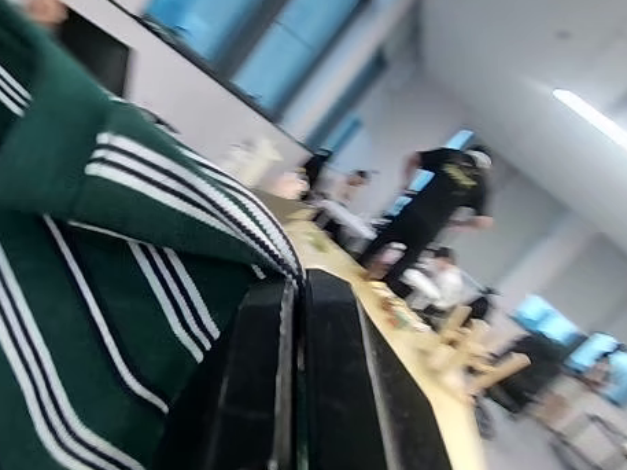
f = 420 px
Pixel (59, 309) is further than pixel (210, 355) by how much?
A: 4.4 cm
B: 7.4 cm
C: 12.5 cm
A
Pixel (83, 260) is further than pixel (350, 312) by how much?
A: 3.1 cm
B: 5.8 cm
A
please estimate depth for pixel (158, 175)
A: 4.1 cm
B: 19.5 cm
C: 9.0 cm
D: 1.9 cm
C
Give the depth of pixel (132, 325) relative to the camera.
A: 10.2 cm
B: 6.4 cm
A
